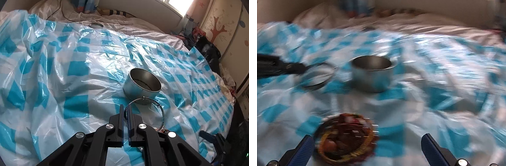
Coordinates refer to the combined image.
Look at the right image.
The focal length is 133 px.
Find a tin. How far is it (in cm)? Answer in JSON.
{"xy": [372, 76], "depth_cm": 24.6}
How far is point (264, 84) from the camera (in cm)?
31.8
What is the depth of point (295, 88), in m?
0.306
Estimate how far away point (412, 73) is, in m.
0.293
